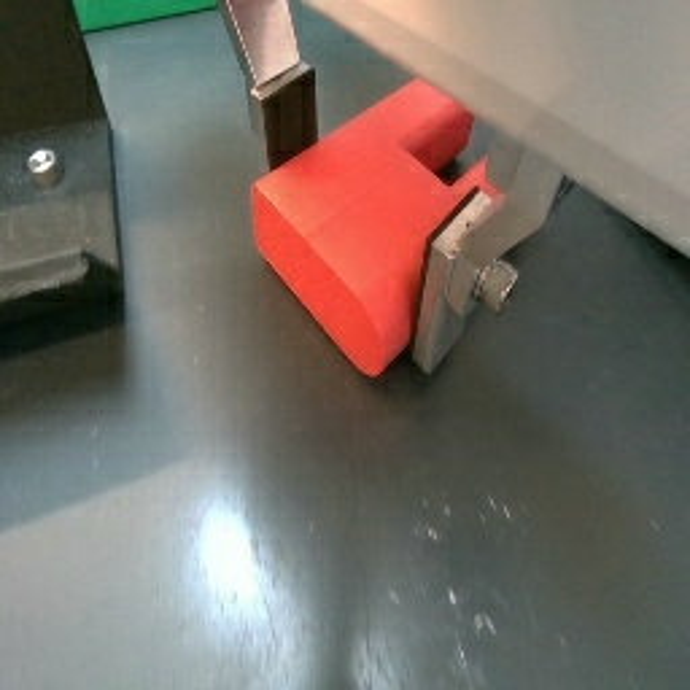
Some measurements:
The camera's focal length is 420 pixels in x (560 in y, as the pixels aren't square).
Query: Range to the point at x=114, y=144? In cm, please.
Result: 18.3 cm
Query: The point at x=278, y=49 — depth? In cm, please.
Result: 14.3 cm
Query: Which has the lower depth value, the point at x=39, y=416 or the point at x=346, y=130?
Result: the point at x=39, y=416
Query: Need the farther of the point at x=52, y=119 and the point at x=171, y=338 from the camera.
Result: the point at x=52, y=119
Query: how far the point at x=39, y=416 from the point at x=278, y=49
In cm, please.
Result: 11.6 cm
